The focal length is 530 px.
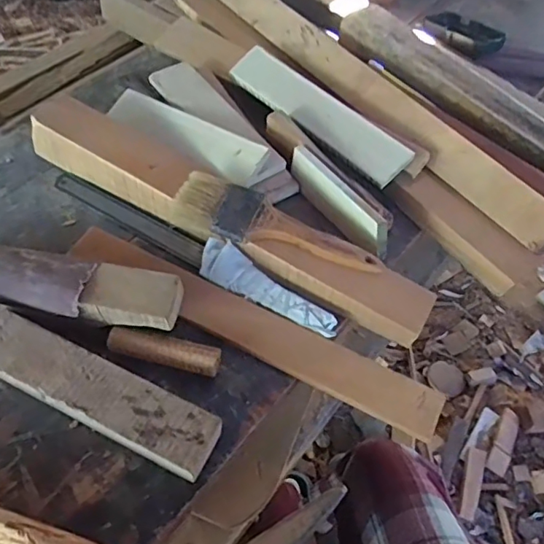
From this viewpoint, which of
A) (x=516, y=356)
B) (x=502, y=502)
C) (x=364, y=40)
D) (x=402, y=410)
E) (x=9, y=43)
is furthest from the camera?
(x=9, y=43)

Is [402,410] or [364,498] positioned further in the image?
[364,498]

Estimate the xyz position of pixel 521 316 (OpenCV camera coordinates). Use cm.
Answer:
(61.7, 11.1, 131.7)

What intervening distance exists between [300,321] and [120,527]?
0.201m

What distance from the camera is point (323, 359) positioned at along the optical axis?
0.431m

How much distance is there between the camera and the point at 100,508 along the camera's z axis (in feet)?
1.206

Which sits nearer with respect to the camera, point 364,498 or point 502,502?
point 364,498

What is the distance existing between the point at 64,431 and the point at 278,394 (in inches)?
6.41

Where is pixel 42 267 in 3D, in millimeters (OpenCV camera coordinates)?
(-186, -4, 433)

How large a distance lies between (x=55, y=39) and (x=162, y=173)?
191.3cm

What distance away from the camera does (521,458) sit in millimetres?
1079

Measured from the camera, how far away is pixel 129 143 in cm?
51.5

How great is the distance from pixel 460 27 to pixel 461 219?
1.143ft

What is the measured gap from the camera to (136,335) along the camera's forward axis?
1.372 ft

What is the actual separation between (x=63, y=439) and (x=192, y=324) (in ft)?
0.423

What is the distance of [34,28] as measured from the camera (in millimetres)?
2231

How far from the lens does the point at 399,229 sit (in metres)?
0.526

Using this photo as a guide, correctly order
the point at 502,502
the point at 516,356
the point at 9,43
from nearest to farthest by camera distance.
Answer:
1. the point at 502,502
2. the point at 516,356
3. the point at 9,43

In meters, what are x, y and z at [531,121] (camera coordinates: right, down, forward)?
(0.267, -0.155, 0.549)

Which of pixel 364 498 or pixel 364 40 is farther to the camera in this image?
pixel 364 40

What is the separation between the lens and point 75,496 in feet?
1.219

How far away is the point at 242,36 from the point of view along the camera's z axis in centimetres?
66.5

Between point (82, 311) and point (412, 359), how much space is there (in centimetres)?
96.4
